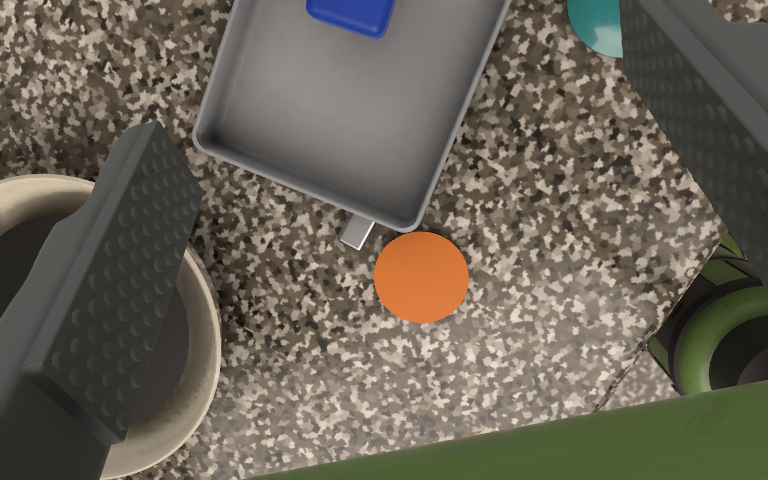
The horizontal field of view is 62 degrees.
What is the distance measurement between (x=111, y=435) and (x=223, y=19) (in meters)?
0.329

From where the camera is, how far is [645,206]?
0.384m

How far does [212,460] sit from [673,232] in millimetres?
344

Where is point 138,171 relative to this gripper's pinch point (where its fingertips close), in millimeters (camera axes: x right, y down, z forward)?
(-51, 18, -12)

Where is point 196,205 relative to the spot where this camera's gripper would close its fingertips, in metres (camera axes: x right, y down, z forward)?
(-0.045, 0.024, 0.008)

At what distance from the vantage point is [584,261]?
0.395m

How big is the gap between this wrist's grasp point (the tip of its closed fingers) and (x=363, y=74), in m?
0.241

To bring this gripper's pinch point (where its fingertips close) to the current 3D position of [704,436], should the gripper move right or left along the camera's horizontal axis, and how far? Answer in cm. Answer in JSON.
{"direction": "right", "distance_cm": 2.1}

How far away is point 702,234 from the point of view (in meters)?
0.384

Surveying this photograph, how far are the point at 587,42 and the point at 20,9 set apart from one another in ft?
1.125

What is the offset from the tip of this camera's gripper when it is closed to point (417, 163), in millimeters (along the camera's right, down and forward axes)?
(19, -14, 239)

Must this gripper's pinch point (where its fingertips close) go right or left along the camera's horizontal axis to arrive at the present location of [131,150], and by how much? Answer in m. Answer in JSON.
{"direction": "left", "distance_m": 0.055}

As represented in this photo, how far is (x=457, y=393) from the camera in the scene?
0.422m

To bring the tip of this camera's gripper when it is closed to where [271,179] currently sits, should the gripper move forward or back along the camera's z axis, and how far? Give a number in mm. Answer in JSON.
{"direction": "forward", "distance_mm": 221}

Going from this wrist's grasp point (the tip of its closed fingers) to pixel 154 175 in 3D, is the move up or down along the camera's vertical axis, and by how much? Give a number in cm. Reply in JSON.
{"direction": "down", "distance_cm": 1.8}

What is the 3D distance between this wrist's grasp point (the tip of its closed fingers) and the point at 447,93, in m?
0.239

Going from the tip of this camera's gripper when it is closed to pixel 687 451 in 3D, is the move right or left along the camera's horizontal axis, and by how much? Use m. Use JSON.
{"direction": "right", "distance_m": 0.020}

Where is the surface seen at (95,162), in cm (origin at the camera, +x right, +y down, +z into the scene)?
(-18.6, -5.0, 41.2)

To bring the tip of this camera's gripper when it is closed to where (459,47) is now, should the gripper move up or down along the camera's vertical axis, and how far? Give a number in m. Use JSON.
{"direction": "up", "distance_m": 0.079}

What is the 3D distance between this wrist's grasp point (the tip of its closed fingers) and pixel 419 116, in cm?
23.8
